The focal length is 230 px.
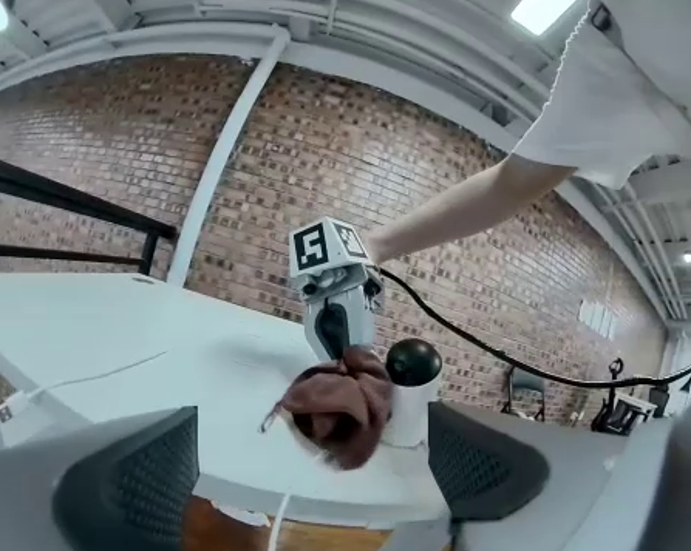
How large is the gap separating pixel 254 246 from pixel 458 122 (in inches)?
68.16

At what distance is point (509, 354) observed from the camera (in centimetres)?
162.1

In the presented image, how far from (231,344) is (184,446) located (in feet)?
1.056

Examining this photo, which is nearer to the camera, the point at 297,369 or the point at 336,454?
the point at 336,454

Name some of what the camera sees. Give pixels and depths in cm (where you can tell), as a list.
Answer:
- brick wall (421, 153): 150.6 cm
- cloth (339, 406)

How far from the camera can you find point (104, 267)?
108.8 centimetres

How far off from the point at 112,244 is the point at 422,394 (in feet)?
6.112

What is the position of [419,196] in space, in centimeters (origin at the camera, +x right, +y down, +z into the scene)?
(48.9, -51.7, 149.4)

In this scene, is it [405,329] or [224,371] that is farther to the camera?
[405,329]

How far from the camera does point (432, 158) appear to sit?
1.520m

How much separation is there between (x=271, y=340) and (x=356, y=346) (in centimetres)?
26.1

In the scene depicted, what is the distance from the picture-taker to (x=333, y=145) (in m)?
1.395

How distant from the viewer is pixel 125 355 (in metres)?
0.186

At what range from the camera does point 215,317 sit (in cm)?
47.3

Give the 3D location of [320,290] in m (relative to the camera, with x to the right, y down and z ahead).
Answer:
(-0.031, 0.019, 0.289)

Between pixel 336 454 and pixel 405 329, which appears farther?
pixel 405 329

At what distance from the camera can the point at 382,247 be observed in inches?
13.75

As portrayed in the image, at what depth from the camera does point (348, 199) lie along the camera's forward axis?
140.7 centimetres
